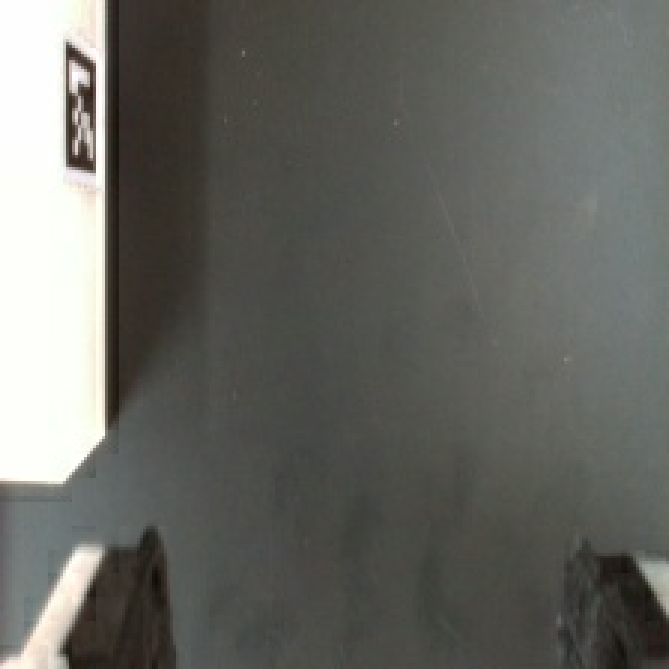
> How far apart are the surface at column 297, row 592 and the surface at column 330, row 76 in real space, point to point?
about 105 mm
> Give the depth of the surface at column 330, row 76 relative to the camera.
about 162 mm
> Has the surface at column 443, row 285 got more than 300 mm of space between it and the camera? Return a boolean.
false
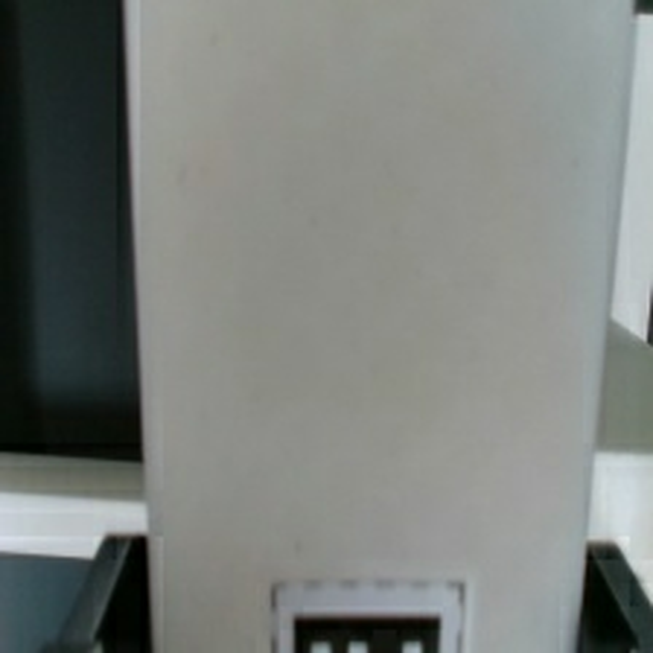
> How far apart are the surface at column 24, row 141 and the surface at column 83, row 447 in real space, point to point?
about 100 mm
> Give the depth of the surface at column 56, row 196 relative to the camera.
about 252 mm
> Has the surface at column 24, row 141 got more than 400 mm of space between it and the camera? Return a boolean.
false
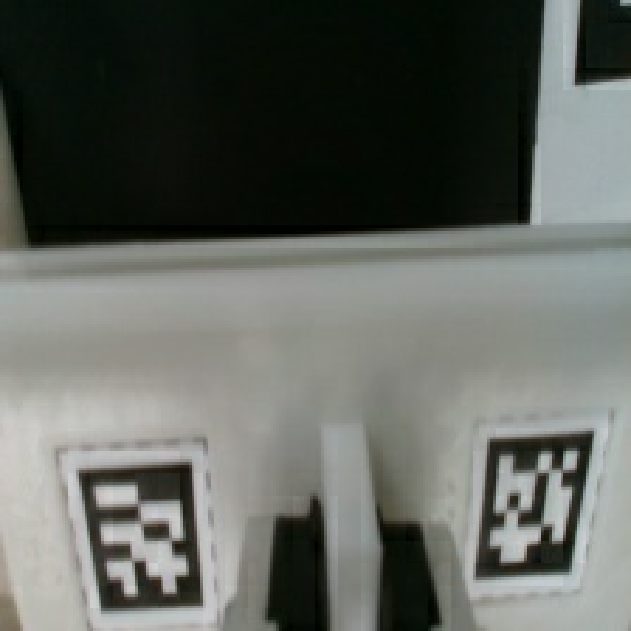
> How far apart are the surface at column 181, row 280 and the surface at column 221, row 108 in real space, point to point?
about 61 mm
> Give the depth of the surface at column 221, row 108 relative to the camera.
about 128 mm
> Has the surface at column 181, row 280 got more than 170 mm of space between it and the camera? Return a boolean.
false
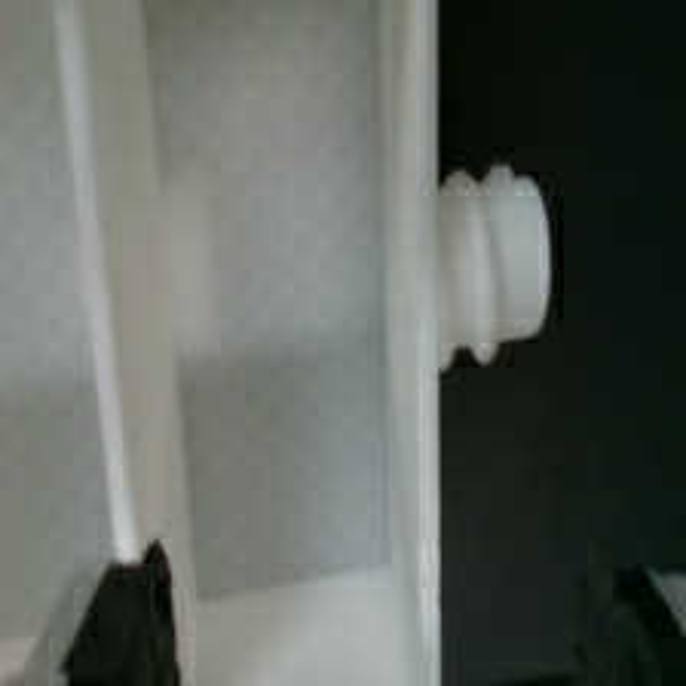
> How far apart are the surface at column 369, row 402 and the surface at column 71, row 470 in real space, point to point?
about 84 mm
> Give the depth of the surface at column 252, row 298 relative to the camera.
about 132 mm
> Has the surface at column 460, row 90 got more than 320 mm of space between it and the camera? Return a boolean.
false
